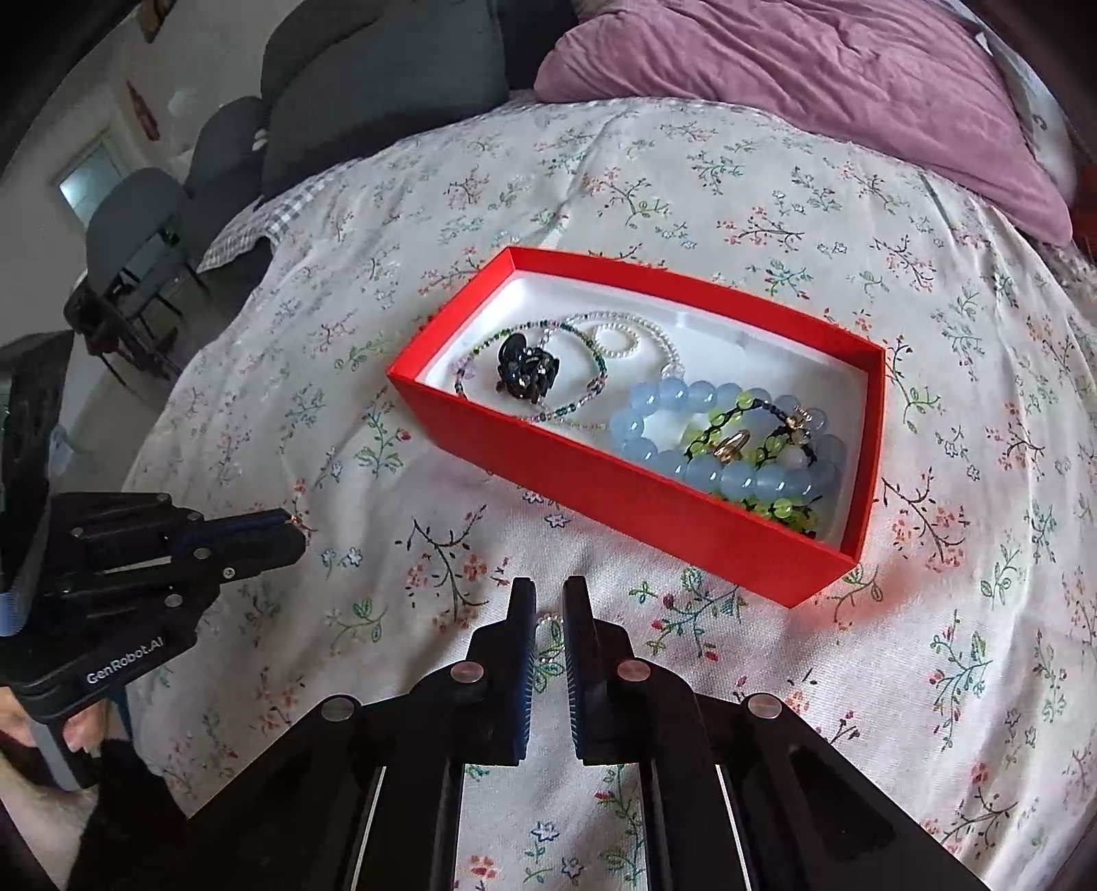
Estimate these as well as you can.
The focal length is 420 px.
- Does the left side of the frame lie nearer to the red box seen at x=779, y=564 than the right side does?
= no
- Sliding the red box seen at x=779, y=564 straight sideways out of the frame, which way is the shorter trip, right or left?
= right
